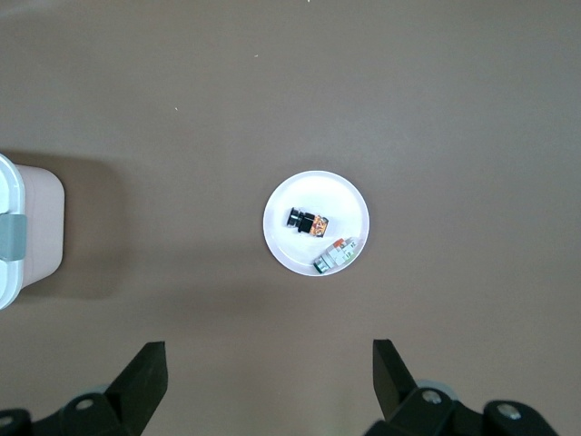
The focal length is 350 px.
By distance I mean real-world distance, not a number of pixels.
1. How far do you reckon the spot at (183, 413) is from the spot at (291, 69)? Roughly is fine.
They're about 26 inches apart.
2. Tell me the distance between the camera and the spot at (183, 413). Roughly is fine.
26 inches from the camera.
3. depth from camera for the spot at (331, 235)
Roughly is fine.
Looks like 25 inches.
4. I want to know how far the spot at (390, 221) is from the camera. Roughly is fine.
It's roughly 25 inches from the lens.
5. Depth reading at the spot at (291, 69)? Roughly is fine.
Around 24 inches.
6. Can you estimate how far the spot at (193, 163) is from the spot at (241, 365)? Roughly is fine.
About 15 inches.
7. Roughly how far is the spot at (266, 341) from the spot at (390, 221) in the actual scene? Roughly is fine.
I'd say 12 inches.
